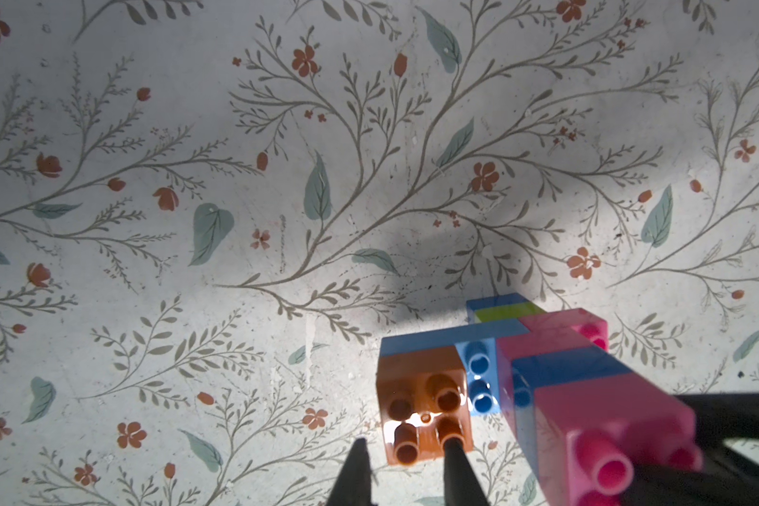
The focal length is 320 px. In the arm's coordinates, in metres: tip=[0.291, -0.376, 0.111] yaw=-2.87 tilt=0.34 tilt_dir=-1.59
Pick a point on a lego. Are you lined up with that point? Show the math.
Lego: pixel (421, 380)
Spot straight below the gripper: (412, 426)
Offset right in the picture ≈ 0.003 m
Offset up in the picture ≈ 0.015 m
Picture right, in the arm's axes = (cos(yaw), sin(yaw)) = (cos(-2.87), sin(-2.87)) = (-0.963, -0.268)
Picture up, in the arm's axes = (-sin(yaw), cos(yaw)) = (0.268, -0.963)
Move = offset right × picture right + offset up × picture up = 0.003 × (-0.963, -0.268) + 0.015 × (0.268, -0.963) = (0.001, -0.015) m
Target = tip + move = (0.291, -0.376) + (0.001, -0.015) = (0.292, -0.391) m
Distance to move = √(0.001² + (-0.015)²) = 0.015 m
Lined up (within 0.02 m)? 0.015 < 0.02, so yes
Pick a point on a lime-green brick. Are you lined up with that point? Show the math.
Lime-green brick: pixel (497, 313)
Spot straight below the gripper: (412, 426)
Offset right in the picture ≈ 0.045 m
Offset up in the picture ≈ 0.025 m
Picture right, in the arm's axes = (cos(yaw), sin(yaw)) = (cos(-2.87), sin(-2.87)) = (-0.963, -0.268)
Picture up, in the arm's axes = (-sin(yaw), cos(yaw)) = (0.268, -0.963)
Move = offset right × picture right + offset up × picture up = 0.045 × (-0.963, -0.268) + 0.025 × (0.268, -0.963) = (-0.037, -0.036) m
Target = tip + move = (0.291, -0.376) + (-0.037, -0.036) = (0.254, -0.412) m
Distance to move = √((-0.037)² + (-0.036)²) = 0.052 m
Lined up (within 0.02 m)? 0.052 ≥ 0.02, so no
